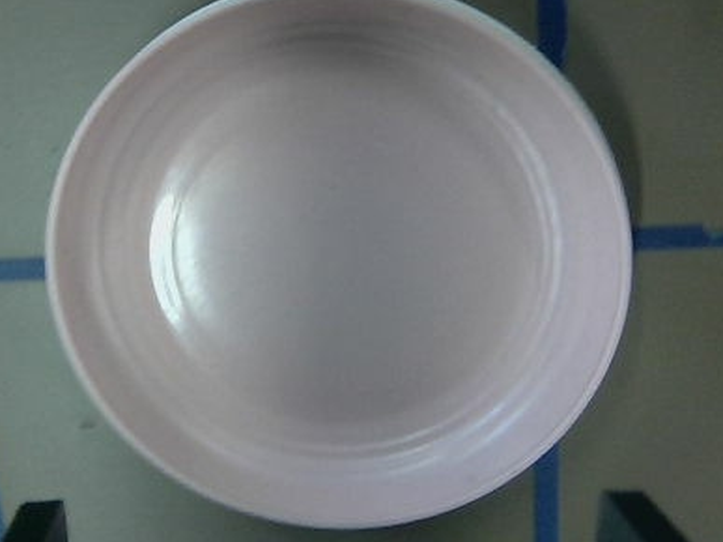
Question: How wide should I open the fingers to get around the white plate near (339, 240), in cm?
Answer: It measures about 20.3 centimetres.

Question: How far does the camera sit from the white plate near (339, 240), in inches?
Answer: Around 12.9 inches.

